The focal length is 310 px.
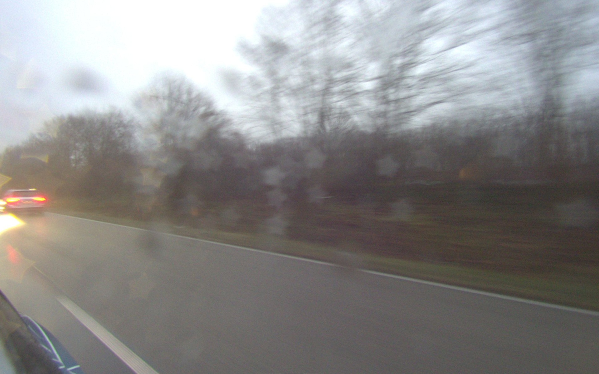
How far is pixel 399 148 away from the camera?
11017 millimetres

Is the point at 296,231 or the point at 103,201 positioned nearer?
the point at 296,231

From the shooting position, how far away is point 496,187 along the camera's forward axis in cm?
879

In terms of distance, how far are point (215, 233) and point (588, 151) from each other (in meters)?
11.1

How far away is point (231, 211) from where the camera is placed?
47.9 feet

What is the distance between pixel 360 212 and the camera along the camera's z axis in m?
10.2

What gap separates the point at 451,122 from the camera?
10.3 metres

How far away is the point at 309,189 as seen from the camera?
13.4 metres

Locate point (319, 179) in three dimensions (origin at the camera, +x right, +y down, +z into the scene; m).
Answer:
(1.04, -0.25, 13.01)

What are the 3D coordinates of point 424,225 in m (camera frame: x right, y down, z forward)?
(3.51, 1.04, 8.42)

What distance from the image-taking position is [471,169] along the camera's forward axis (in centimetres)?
1079

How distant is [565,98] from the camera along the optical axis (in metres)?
7.78

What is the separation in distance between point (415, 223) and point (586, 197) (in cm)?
387

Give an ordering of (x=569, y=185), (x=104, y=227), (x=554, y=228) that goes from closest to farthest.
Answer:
(x=554, y=228), (x=569, y=185), (x=104, y=227)

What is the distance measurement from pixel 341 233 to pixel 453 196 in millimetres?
3507

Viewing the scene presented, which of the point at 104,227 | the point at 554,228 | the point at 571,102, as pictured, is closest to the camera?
the point at 554,228

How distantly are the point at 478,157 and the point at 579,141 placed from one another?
7.42 feet

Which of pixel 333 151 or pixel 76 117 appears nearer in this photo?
pixel 333 151

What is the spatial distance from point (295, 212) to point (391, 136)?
442cm

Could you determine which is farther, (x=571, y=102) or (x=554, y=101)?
(x=554, y=101)

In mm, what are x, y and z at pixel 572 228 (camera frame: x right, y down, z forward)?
(6119, 926, 6869)

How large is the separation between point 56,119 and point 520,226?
195 feet

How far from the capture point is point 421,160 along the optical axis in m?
9.78
